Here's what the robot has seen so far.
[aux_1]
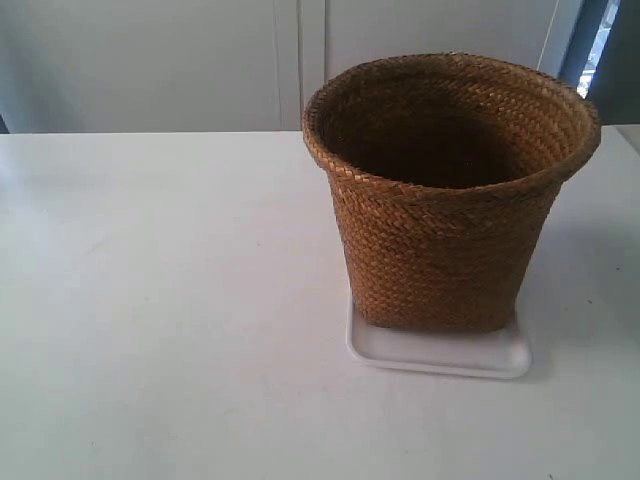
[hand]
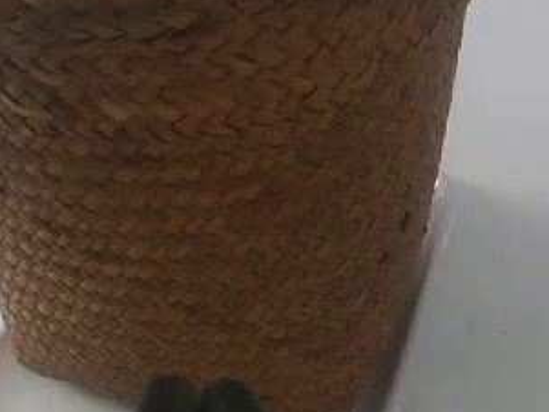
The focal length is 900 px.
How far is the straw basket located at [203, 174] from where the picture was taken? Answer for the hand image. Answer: 275mm.
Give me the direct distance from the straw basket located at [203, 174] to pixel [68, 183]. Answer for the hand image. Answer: 45mm.
